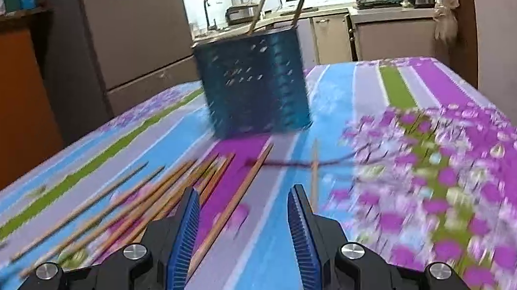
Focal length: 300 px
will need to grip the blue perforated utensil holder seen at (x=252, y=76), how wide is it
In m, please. My estimate is 0.139m.
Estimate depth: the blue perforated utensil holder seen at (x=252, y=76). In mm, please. The depth is 396mm.
